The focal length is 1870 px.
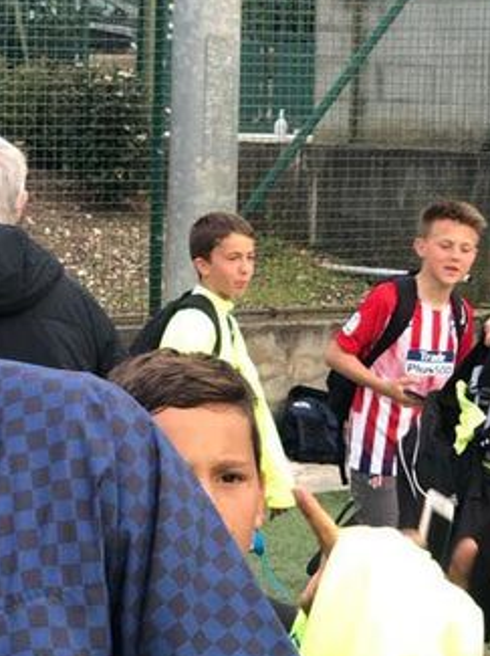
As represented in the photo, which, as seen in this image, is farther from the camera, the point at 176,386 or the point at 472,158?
the point at 472,158

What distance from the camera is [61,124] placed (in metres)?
10.6

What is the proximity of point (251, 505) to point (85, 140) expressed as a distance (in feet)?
24.0

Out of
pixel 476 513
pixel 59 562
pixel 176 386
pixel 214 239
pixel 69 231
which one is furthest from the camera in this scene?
pixel 69 231

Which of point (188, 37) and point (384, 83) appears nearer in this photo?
point (188, 37)

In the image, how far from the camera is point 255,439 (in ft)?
11.7

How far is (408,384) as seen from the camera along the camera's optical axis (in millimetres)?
7251

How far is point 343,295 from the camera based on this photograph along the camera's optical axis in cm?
1145

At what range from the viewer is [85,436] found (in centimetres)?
199

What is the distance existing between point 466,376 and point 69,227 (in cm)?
394

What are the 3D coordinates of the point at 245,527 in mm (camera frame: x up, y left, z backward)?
(-372, 0, -3471)

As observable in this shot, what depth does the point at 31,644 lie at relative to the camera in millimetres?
1884

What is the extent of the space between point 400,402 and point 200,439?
3.86 meters

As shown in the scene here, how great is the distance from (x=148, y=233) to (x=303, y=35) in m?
1.87

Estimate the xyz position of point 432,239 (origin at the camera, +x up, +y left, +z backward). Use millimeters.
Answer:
(344, -727, -7289)

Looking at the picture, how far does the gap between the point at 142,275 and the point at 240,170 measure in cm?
132

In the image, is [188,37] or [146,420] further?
[188,37]

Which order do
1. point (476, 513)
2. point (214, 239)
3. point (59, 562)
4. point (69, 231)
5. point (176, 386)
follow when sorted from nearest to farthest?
point (59, 562)
point (176, 386)
point (476, 513)
point (214, 239)
point (69, 231)

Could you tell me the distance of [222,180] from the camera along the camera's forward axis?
8486 millimetres

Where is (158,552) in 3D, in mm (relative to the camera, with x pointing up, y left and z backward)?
(-235, 91, -1952)

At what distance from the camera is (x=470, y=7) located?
1213 cm

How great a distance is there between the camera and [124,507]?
6.44 feet

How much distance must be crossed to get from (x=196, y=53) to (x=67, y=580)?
6.53 meters
